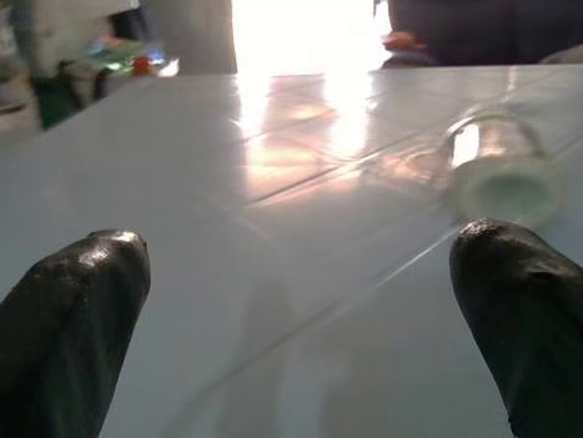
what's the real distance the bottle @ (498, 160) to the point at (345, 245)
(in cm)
Taking depth into account, the bottle @ (498, 160) and the point at (345, 245) are 9.7 cm apart.

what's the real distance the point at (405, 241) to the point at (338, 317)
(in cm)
Taking depth into account, the point at (405, 241) and the point at (338, 317) are 7.5 cm apart.

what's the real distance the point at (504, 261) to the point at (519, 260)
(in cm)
Taking depth into account, the point at (504, 261) and the point at (519, 260) are 0.3 cm apart.

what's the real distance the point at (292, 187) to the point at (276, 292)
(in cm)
Taking depth into account, the point at (292, 187) and the point at (276, 292) are 12.8 cm apart.

